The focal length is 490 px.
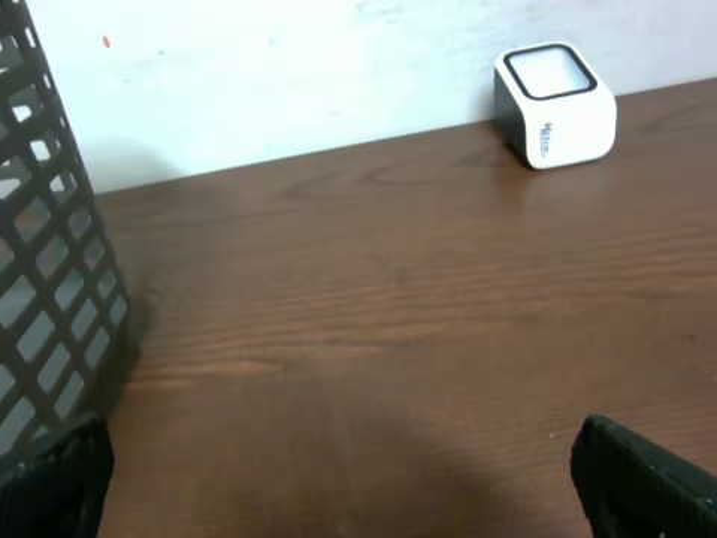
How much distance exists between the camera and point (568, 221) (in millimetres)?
413

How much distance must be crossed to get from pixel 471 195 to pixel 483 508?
0.997 ft

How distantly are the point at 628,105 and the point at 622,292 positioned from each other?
35.0cm

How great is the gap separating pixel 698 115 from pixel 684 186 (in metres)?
0.163

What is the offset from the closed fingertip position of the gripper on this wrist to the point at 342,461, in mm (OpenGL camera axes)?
(-4, -71, -168)

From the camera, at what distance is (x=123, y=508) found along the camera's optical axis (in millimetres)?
254

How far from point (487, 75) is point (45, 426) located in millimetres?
548

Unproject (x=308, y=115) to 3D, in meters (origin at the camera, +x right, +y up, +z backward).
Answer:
(-0.060, 0.182, -0.574)

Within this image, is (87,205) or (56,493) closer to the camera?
(56,493)

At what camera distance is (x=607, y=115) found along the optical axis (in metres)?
0.452

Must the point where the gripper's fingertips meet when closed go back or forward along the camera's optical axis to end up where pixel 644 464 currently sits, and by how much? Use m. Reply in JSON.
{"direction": "back", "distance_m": 0.020}

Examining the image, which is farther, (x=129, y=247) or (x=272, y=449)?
(x=129, y=247)

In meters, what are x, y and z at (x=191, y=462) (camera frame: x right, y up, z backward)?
(-0.096, -0.111, -0.273)

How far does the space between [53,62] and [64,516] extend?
570mm

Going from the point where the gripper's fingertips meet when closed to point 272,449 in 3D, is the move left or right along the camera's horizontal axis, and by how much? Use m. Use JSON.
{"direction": "left", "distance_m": 0.044}

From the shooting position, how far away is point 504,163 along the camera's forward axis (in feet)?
1.674

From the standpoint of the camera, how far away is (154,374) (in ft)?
1.089

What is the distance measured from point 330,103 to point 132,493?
1.483ft

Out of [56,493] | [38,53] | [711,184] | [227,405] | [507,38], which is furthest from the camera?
[507,38]

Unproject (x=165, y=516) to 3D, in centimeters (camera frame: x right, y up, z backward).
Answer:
(-10.2, -13.0, -24.9)

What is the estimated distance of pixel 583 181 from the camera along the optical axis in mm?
463

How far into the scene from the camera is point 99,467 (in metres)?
0.095

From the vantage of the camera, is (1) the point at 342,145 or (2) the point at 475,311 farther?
(1) the point at 342,145

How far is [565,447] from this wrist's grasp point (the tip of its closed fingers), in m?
0.204

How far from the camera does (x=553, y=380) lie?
0.289 meters

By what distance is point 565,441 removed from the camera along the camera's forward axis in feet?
0.846

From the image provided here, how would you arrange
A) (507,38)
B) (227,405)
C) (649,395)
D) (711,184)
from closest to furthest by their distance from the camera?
(649,395)
(227,405)
(711,184)
(507,38)
